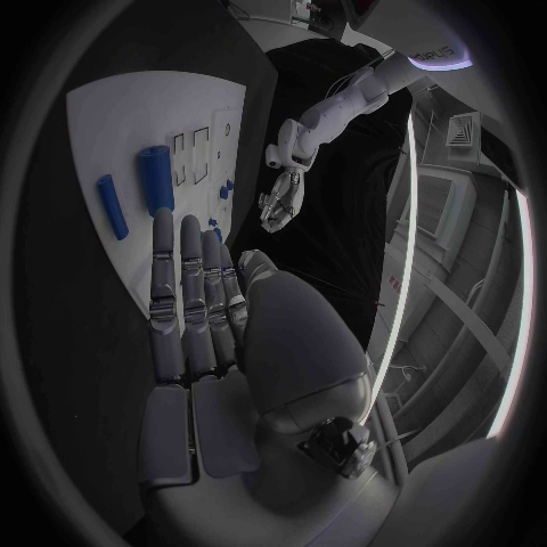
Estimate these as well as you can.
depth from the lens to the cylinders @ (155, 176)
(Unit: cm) 11.8 cm.
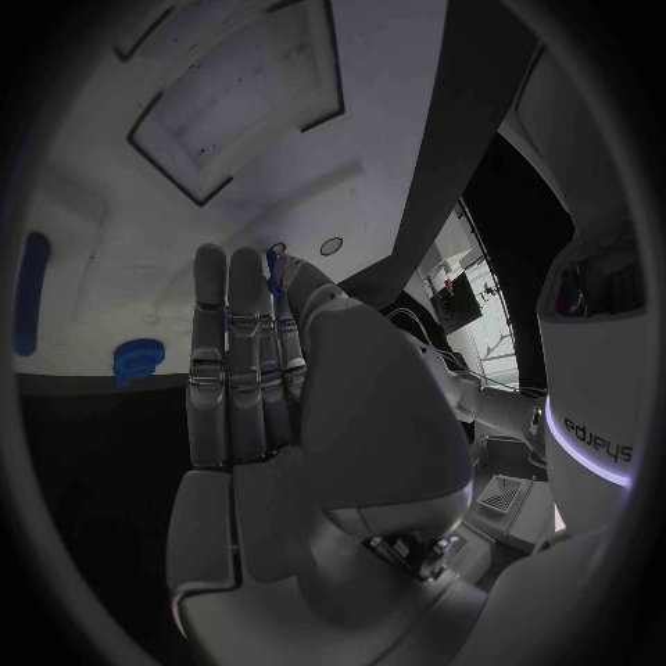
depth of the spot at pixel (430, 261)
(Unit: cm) 139.4 cm.
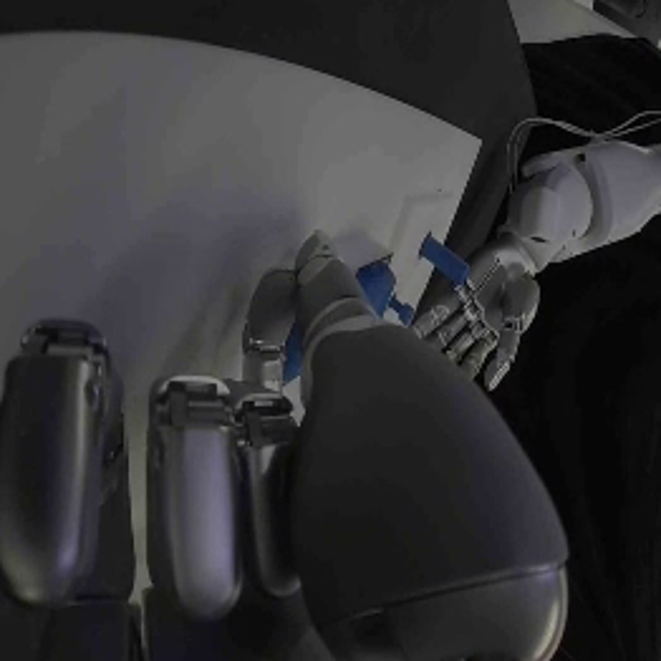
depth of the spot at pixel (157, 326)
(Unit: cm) 10.2 cm.
